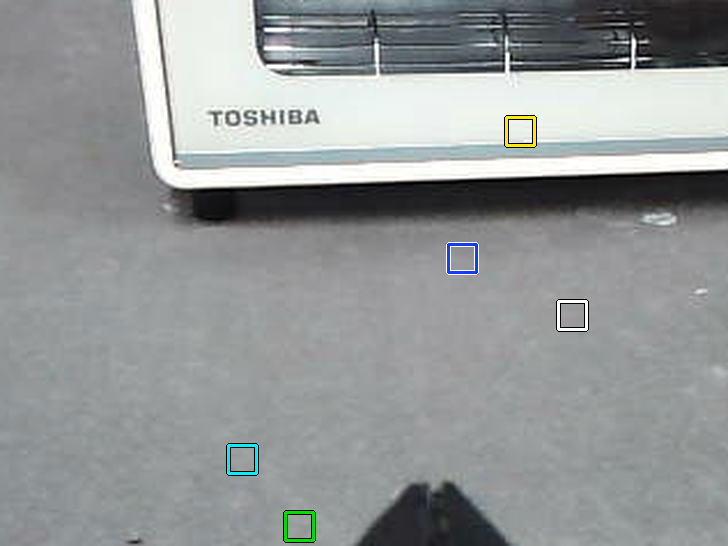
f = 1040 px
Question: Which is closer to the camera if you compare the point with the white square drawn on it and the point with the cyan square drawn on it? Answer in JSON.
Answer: {"result": "point with the cyan square drawn on it"}

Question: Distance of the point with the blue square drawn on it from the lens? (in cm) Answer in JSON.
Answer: {"result_cm": 41.8}

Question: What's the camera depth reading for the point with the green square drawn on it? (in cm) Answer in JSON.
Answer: {"result_cm": 29.2}

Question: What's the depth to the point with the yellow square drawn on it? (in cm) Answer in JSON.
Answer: {"result_cm": 41.3}

